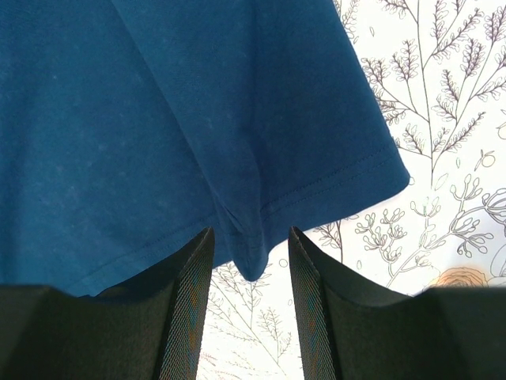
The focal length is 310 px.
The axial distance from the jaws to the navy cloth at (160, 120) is 5.9 centimetres.
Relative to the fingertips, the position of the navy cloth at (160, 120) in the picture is higher.
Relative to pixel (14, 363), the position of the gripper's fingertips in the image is higher.
